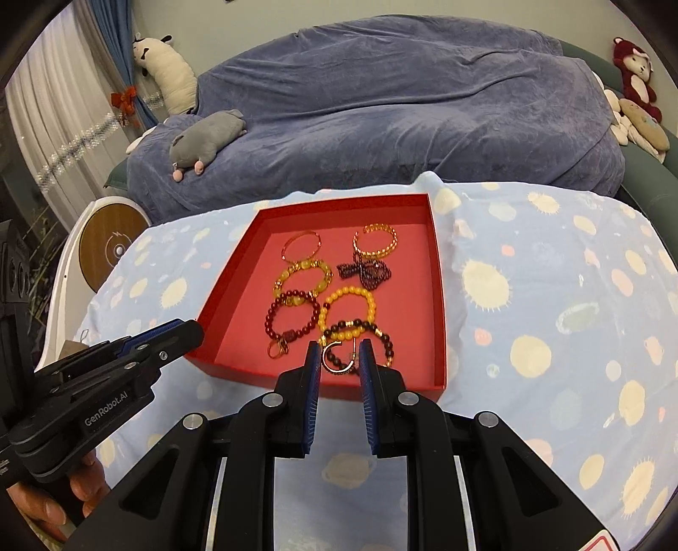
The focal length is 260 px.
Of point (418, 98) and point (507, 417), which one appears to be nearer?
point (507, 417)

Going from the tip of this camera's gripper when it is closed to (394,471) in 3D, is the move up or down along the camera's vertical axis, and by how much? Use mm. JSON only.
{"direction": "down", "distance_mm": 111}

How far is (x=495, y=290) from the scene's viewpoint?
24.9 cm

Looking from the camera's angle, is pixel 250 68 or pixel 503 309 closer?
pixel 503 309

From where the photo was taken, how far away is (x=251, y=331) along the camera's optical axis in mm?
287

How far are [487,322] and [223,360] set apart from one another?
0.284 meters

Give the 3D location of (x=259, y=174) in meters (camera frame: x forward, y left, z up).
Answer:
(0.868, 0.296, 0.403)

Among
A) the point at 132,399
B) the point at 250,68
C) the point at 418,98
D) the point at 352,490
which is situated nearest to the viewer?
the point at 132,399

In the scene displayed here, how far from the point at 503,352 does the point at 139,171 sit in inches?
57.71

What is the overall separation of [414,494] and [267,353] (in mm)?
241

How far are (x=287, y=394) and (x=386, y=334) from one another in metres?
0.170

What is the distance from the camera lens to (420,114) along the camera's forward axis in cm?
77.6

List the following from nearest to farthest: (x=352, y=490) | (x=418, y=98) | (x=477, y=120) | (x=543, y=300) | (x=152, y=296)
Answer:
1. (x=352, y=490)
2. (x=543, y=300)
3. (x=152, y=296)
4. (x=477, y=120)
5. (x=418, y=98)

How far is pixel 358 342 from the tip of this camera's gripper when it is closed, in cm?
12.5

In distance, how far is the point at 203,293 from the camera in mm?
348

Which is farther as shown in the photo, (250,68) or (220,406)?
(250,68)

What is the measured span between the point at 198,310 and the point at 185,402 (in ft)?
0.437

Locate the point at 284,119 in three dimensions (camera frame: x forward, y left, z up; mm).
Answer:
(1087, 276, 814)

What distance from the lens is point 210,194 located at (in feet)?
3.077

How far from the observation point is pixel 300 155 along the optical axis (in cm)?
81.6

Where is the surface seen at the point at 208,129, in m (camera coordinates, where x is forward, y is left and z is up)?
(0.906, 0.585, 0.686)

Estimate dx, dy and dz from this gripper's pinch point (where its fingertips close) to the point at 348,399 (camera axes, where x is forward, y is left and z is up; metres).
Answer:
(0.079, -0.006, -0.060)

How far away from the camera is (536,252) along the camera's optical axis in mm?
269

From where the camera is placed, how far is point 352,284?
301mm

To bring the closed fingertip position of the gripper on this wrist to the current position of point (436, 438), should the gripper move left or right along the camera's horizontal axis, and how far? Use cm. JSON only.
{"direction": "right", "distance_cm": 2.4}

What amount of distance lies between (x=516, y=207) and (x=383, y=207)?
218 millimetres

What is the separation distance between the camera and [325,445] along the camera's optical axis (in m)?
0.193
